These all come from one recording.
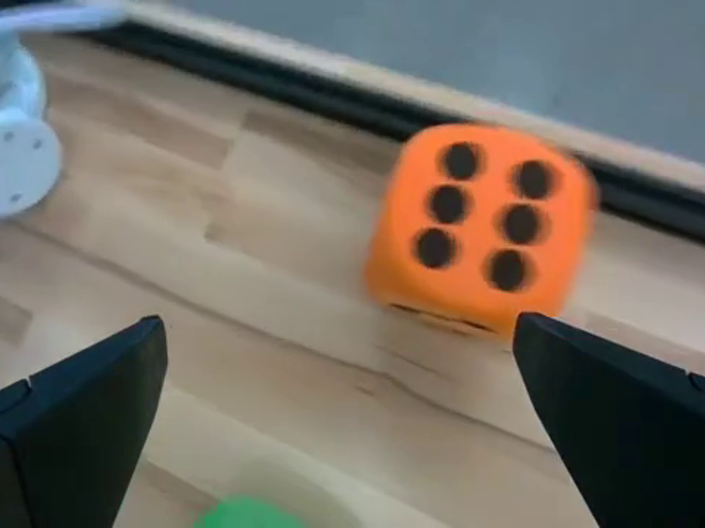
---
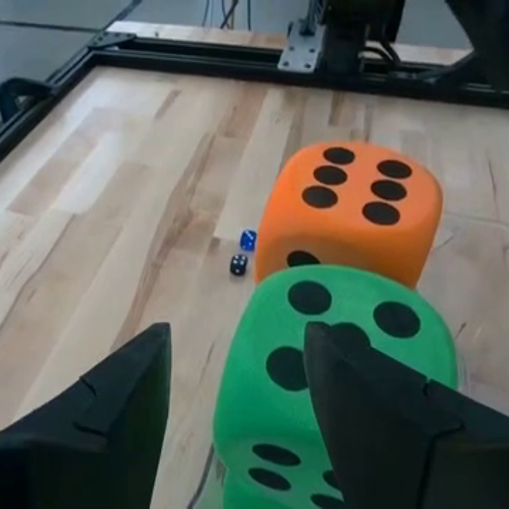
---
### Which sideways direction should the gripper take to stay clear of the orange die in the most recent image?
left

